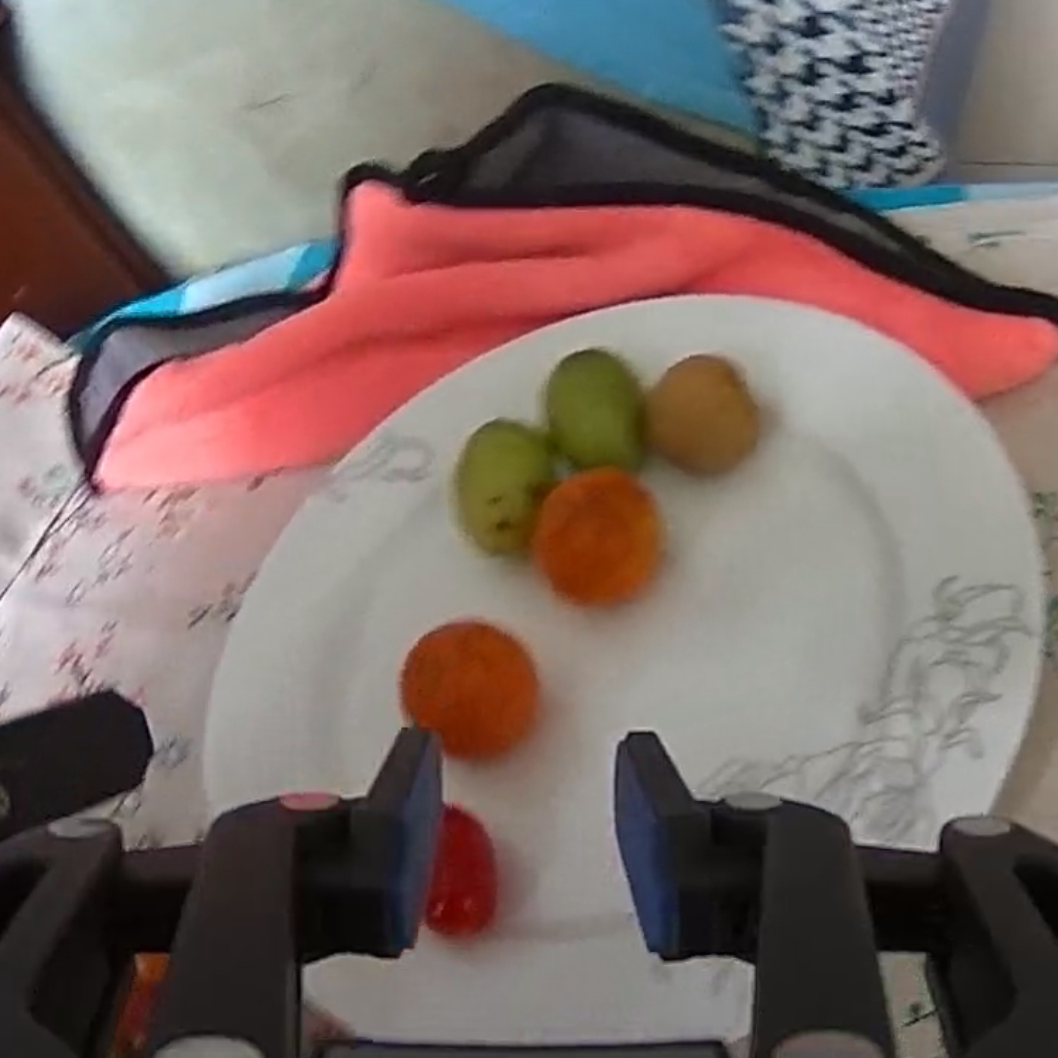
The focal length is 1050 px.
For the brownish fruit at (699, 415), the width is 0.03 metres.
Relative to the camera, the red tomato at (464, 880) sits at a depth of 0.20 metres.
